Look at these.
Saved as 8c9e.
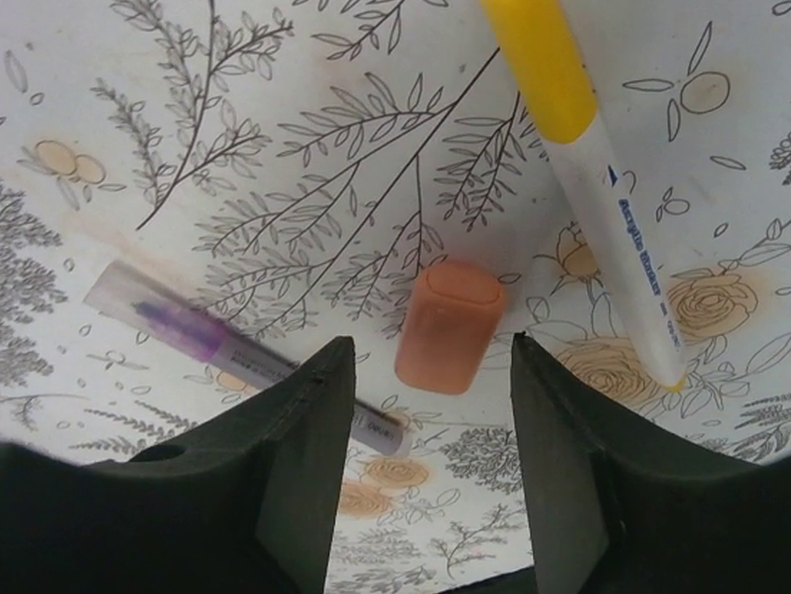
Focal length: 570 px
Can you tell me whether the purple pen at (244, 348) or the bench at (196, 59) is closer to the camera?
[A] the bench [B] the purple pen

A

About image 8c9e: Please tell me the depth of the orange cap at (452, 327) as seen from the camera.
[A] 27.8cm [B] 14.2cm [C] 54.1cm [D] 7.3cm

B

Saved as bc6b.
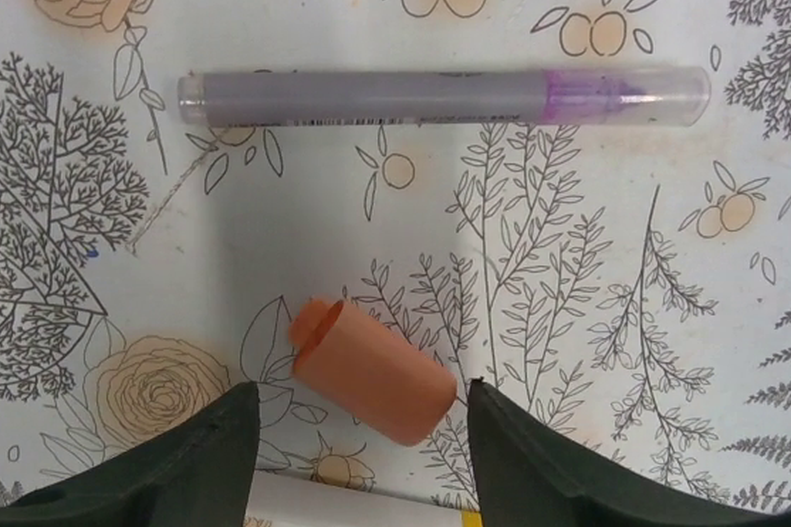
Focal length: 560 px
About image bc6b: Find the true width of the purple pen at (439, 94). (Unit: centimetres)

1.1cm

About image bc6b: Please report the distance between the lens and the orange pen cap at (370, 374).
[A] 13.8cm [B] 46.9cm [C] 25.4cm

A

